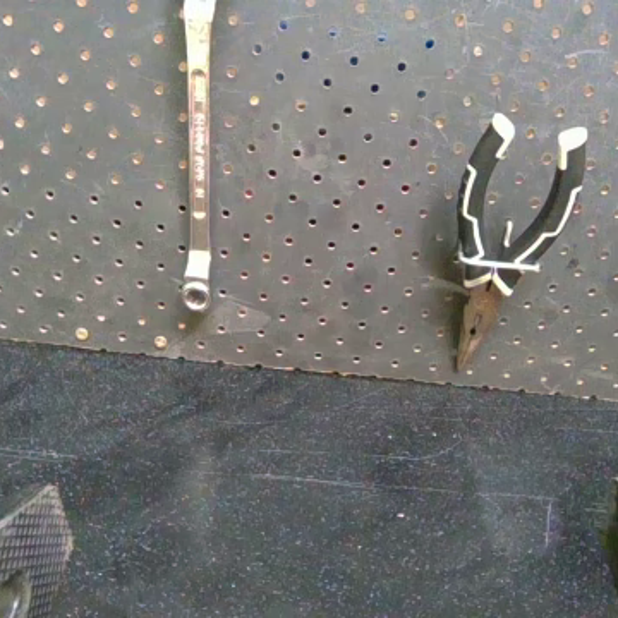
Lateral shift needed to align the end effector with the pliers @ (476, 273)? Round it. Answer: Right by 0.07 m.
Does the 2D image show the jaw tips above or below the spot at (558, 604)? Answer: Above.
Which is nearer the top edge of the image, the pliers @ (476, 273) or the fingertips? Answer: The pliers @ (476, 273).
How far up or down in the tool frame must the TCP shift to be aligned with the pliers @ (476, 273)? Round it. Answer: Down by 0.05 m.
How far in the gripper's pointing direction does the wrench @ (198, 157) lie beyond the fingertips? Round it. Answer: 0.24 m.
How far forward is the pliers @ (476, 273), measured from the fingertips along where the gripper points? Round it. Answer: 0.23 m.
